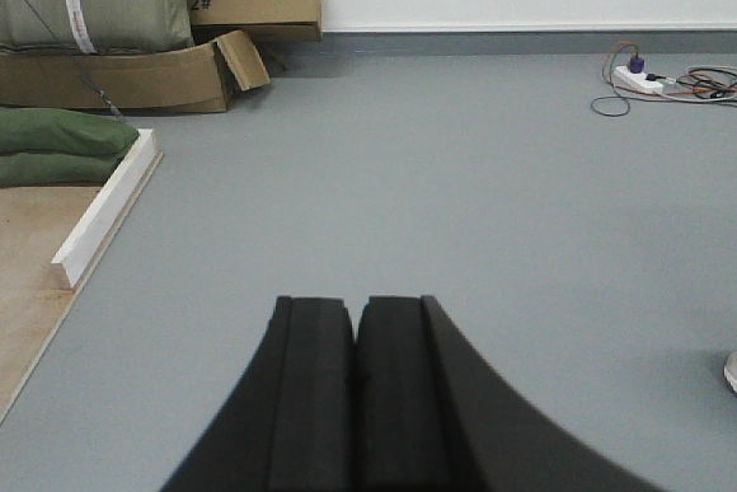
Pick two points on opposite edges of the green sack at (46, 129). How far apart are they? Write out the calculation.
Physical size ~ 12.7 cm
Opposite edges: (46, 150), (47, 108)
Size in pixels = sqrt((47 - 46)**2 + (150 - 108)**2) = 42 px
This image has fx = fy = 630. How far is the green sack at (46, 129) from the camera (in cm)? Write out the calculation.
Depth = focal length * physical size / size in pixels = 630 * 12.7 / 42 = 190.5 cm
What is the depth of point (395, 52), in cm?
273.4
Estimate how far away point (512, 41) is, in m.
2.685
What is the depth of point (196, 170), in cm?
194.8
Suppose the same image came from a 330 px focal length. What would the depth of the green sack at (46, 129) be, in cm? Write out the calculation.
Depth = focal length * physical size / size in pixels = 330 * 12.7 / 42 = 99.8 cm
